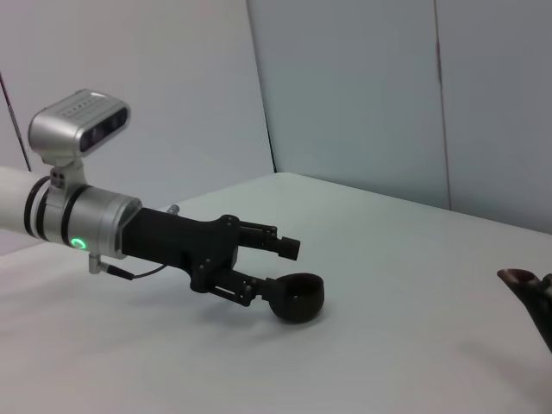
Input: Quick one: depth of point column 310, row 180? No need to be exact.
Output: about 0.89 meters
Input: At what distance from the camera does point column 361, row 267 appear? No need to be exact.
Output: about 0.54 meters
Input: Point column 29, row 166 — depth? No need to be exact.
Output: about 0.76 meters
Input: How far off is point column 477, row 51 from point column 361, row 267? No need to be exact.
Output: about 0.27 meters
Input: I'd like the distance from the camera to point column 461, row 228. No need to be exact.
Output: about 0.60 meters
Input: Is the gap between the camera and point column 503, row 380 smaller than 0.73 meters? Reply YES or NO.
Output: YES
